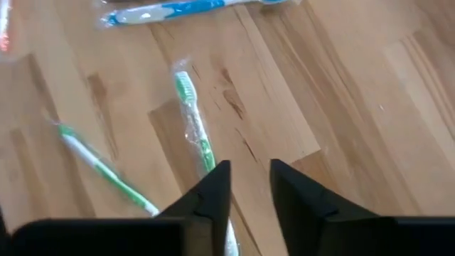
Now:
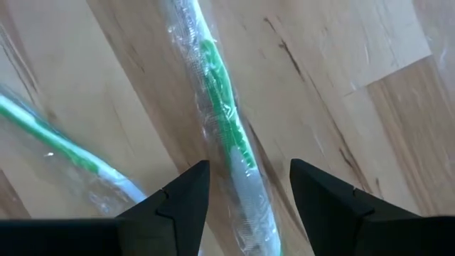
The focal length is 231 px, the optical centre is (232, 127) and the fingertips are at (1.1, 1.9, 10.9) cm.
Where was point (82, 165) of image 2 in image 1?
[137, 202]
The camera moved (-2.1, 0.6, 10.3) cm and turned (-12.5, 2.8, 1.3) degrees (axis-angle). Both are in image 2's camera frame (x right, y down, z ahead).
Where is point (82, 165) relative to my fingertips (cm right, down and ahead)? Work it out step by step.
Match in image 1: (137, 202)
Lens distortion: small
Without the rotation = (137, 202) rotated by (12.5, -2.8, -1.3) degrees = (129, 152)
Shift in x = 129 - 82 = 47 px
Pixels from centre = 129 - 232 = -103 px
Depth = (focal length · move right - pixels from centre · move ahead) / shift = (231 · (-2.1) - (-103) · 10.3) / 47 = (-485.1 - (-1060.9)) / 47 = 575.8 / 47 = 12.3 cm
Right of the camera = (x - centre x) · depth / focal length = (82 - 232) · 12.3 / 231 = -8.0 cm
Down from the camera = (y - centre y) · depth / focal length = (165 - 127) · 12.3 / 231 = 2.0 cm
From the fingertips = (right, down, depth) - fingertips = (-8.0, 2.0, 12.3) - (1.1, 1.9, 10.9) = (-9.1, 0.1, 1.4) cm
Between the fingers? no
